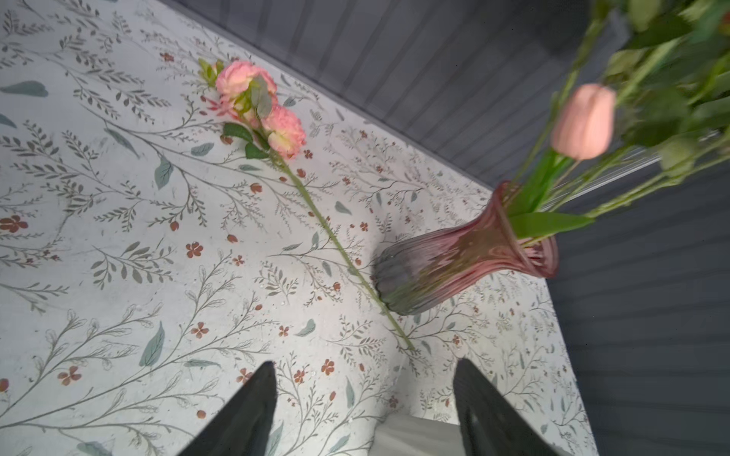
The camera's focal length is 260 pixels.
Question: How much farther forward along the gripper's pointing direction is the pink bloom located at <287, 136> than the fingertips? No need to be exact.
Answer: About 12 in.

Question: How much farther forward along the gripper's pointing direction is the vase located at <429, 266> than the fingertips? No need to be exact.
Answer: About 8 in.

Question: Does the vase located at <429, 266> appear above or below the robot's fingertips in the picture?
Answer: The vase located at <429, 266> appears above the robot's fingertips in the picture.

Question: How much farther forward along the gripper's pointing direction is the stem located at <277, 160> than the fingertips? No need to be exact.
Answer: About 12 in.

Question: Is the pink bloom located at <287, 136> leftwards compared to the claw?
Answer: yes

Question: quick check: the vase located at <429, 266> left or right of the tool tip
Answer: My answer: right.

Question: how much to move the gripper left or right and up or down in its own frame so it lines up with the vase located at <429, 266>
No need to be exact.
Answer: To line the gripper up with the vase located at <429, 266> in its own frame, it should move 3 in right and 4 in down.

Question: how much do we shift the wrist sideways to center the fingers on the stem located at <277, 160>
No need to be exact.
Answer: Roughly 5 in left for the stem located at <277, 160>.

